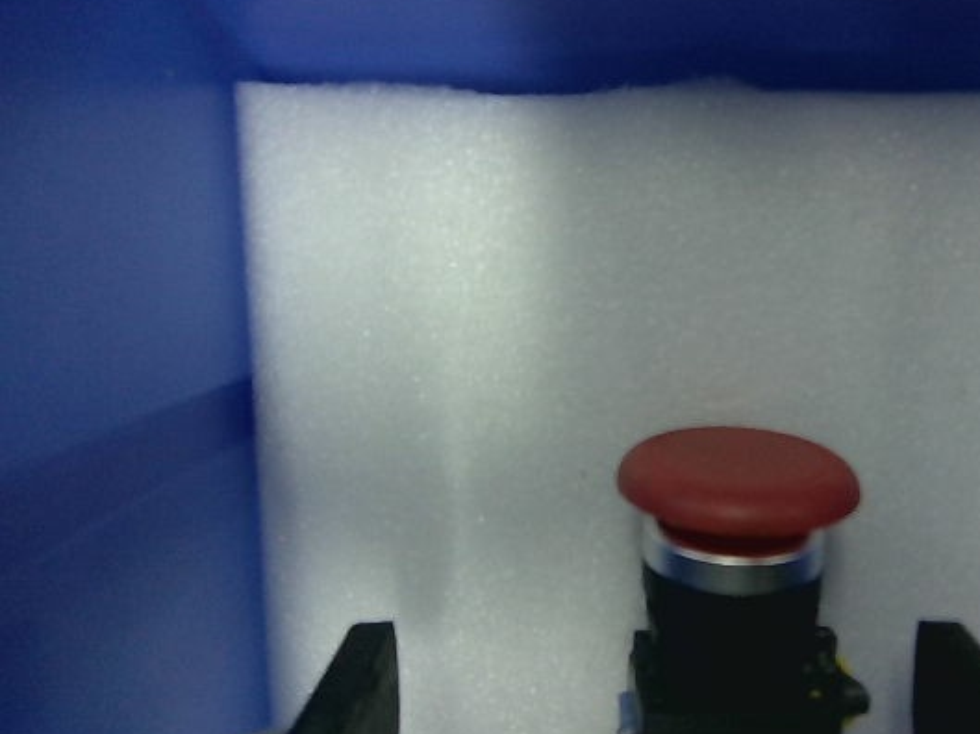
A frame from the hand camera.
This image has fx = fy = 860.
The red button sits 5 centimetres from the gripper's fingertips.
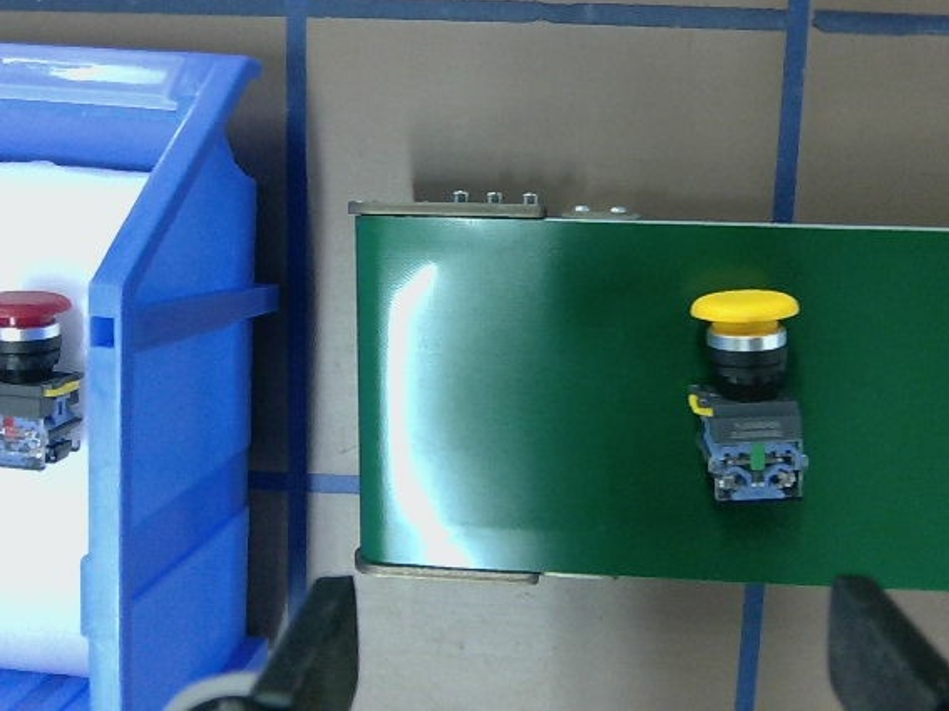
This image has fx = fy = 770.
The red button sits 31 centimetres from the gripper's fingertips.
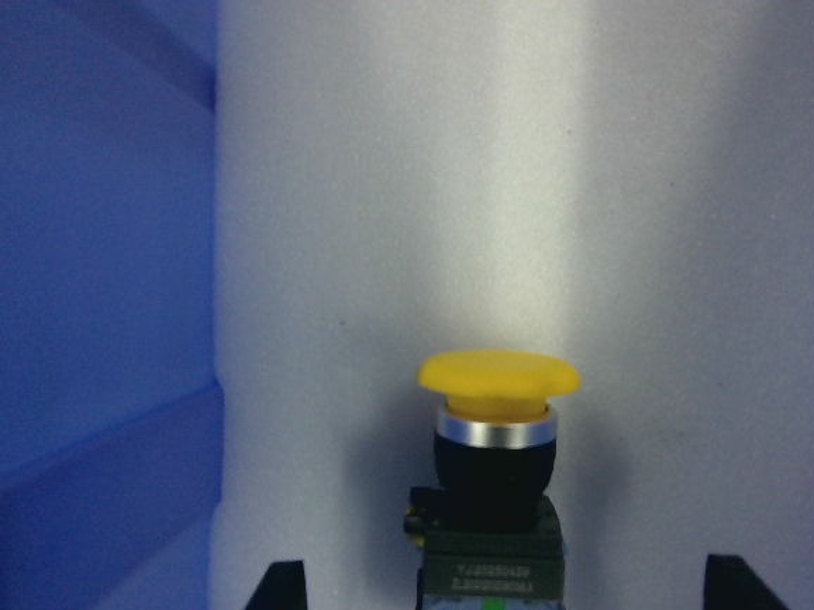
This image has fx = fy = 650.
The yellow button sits 5 centimetres from the gripper's fingertips.
